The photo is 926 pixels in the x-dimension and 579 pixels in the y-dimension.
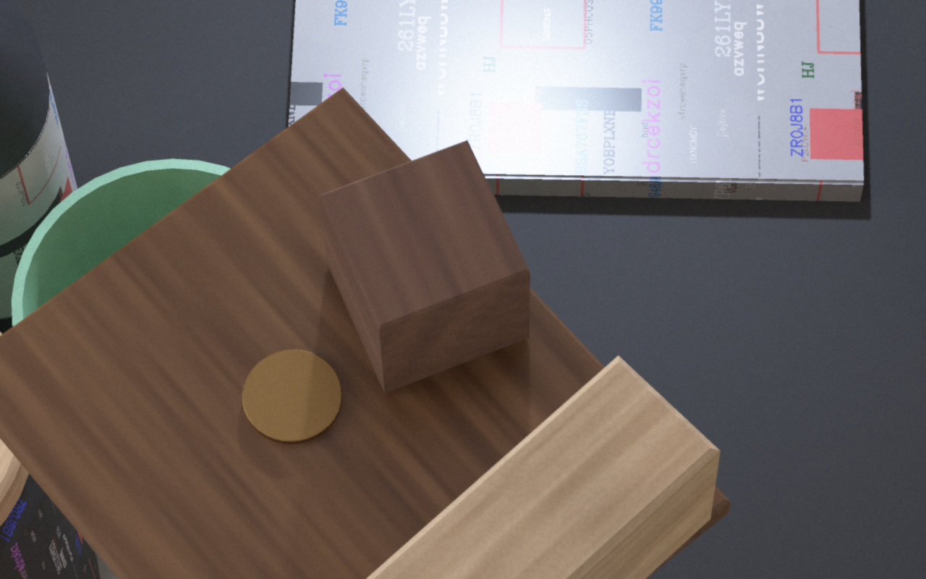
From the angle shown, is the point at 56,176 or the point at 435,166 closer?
the point at 435,166

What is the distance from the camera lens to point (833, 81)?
102.8 cm

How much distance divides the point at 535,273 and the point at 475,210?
36.3 centimetres

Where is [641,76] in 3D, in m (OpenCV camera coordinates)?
(0.056, -0.066, 1.029)

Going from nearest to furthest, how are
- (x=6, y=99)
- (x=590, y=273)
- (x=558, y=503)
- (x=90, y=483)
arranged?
1. (x=558, y=503)
2. (x=90, y=483)
3. (x=6, y=99)
4. (x=590, y=273)

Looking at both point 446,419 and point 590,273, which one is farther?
point 590,273

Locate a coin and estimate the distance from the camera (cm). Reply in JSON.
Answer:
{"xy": [292, 396], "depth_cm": 66.8}

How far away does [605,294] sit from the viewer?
1.011 metres

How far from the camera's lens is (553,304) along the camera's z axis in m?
1.010

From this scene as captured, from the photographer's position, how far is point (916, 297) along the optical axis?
1009mm

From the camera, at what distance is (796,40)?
1.034m

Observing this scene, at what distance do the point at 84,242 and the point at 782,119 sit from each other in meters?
0.222

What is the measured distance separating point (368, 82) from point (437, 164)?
14.80 inches

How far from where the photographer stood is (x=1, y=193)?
36.55 inches

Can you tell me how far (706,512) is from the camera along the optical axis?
2.132ft

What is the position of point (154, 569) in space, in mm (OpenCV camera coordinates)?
(-61, 56, 655)

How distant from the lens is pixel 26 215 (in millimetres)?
948
